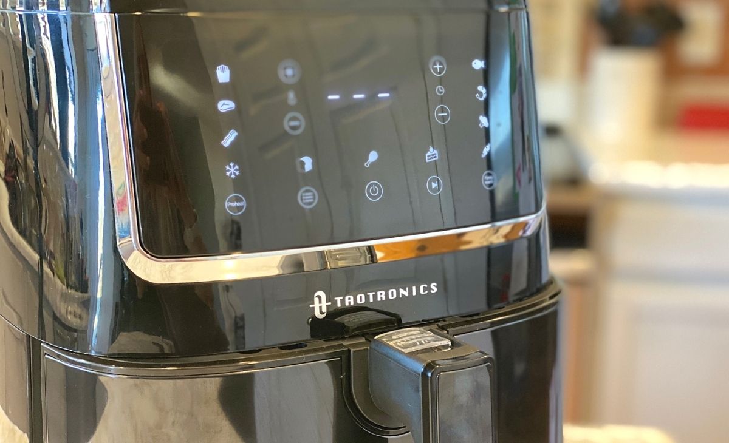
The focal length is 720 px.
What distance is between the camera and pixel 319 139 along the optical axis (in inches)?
12.2

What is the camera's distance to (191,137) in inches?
11.4

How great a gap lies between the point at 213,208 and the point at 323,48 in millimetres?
84

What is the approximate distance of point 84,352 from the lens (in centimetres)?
30

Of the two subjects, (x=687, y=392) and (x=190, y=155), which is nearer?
(x=190, y=155)

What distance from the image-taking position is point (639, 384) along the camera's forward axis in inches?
51.1

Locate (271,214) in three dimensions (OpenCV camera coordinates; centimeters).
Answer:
(-4, 0, 30)

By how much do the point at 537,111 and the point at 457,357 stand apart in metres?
0.16

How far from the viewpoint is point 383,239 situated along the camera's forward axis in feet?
1.07

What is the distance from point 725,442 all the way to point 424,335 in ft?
3.90

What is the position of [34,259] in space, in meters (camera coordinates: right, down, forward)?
(-0.14, 0.02, 0.30)

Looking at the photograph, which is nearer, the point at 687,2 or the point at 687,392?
the point at 687,392

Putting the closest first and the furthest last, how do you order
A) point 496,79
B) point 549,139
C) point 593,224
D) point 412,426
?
point 412,426
point 496,79
point 593,224
point 549,139

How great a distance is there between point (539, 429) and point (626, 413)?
105 cm

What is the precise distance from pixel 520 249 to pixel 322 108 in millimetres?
127

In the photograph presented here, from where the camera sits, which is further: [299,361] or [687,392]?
[687,392]

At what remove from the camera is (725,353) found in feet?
4.10

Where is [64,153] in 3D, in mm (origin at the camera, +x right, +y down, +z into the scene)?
(-121, -27, 290)

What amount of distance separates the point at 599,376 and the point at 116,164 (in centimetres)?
121

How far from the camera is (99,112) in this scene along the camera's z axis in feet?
0.93

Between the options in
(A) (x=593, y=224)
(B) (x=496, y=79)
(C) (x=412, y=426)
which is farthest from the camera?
(A) (x=593, y=224)

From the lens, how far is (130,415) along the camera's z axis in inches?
11.5

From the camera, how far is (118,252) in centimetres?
29
